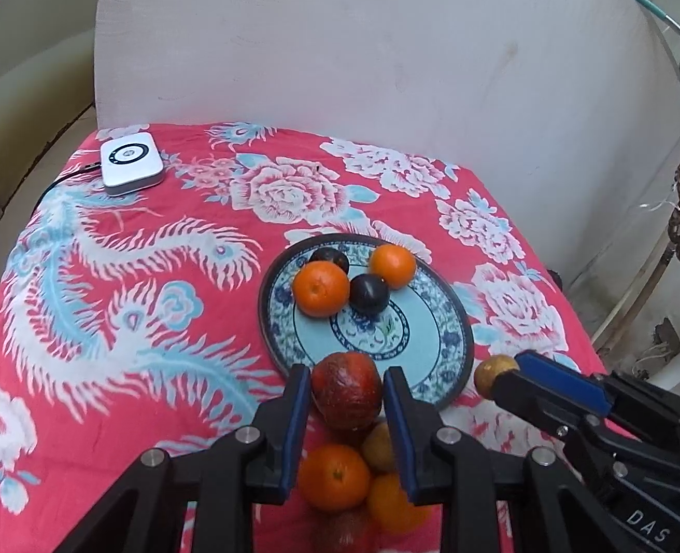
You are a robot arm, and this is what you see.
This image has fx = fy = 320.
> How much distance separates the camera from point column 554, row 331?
27.0cm
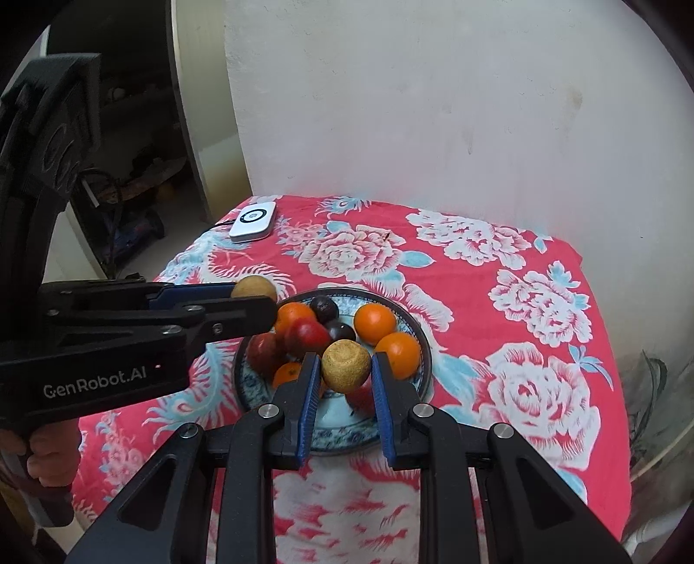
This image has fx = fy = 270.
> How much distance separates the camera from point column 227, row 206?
143.3cm
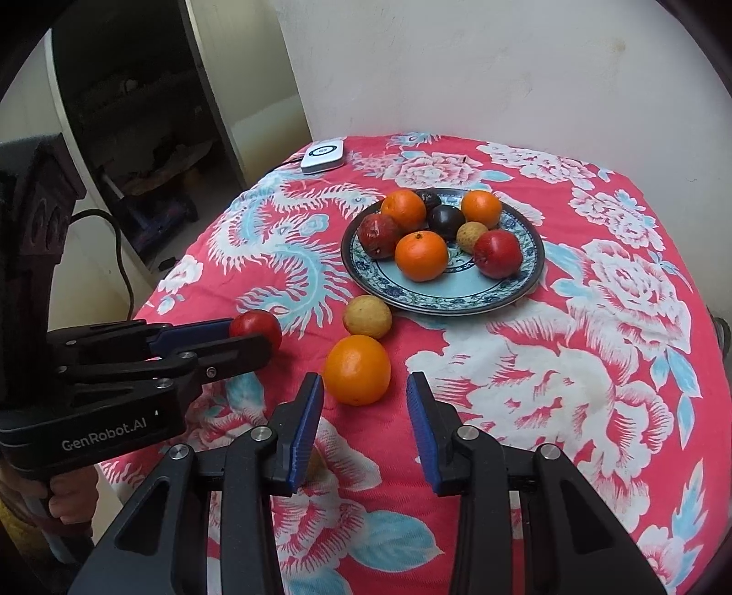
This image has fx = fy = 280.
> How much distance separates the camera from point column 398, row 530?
9.5cm
